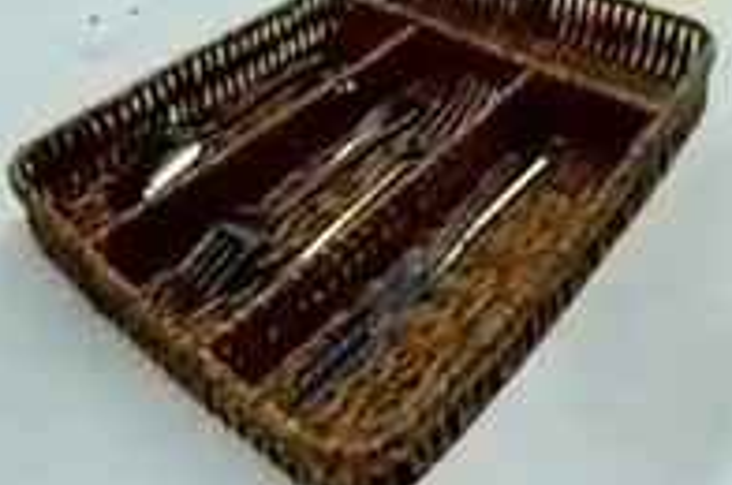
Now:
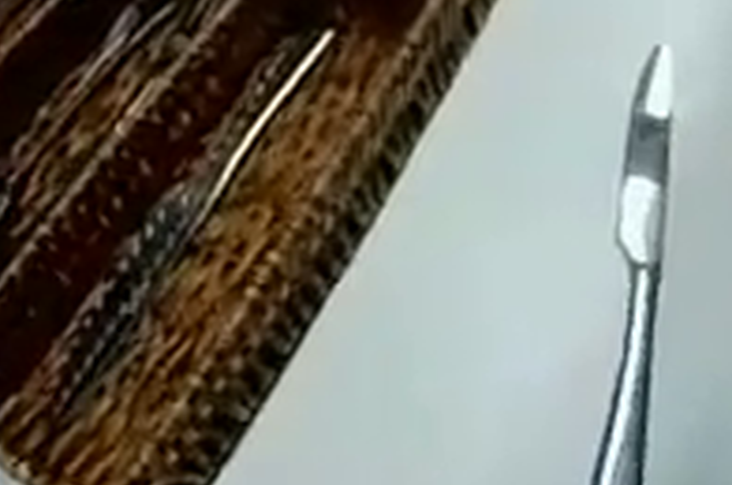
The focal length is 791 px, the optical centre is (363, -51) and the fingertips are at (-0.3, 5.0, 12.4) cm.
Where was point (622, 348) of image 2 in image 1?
out of view
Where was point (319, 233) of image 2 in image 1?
[542, 296]
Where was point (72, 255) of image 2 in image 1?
[320, 286]
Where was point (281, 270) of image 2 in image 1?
[512, 319]
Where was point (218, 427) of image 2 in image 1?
[444, 427]
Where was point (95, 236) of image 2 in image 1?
[343, 275]
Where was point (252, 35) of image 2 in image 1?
[485, 147]
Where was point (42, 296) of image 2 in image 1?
[287, 315]
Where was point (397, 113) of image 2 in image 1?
[609, 218]
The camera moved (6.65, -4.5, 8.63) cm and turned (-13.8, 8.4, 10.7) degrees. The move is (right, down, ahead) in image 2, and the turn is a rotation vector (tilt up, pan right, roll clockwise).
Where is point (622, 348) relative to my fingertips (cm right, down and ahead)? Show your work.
Same point in image 1: out of view, so can't triangulate
Estimated depth ≈ 24.4 cm
Right of the camera ≈ 9.2 cm
Down from the camera ≈ 14.2 cm
Offset = (right, down, depth) − fingertips = (9.2, 14.2, 24.4) − (-0.3, 5.0, 12.4) = (9.5, 9.2, 12.0) cm
Is that point where the fingertips would close? no
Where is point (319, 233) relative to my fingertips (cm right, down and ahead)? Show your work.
Same point in image 1: (542, 296)
Lens distortion: too large to triangulate
Estimated depth ≈ 26.1 cm
Right of the camera ≈ -1.5 cm
Down from the camera ≈ 9.8 cm
Offset = (right, down, depth) − fingertips = (-1.5, 9.8, 26.1) − (-0.3, 5.0, 12.4) = (-1.2, 4.8, 13.7) cm
Is that point where the fingertips would close? no
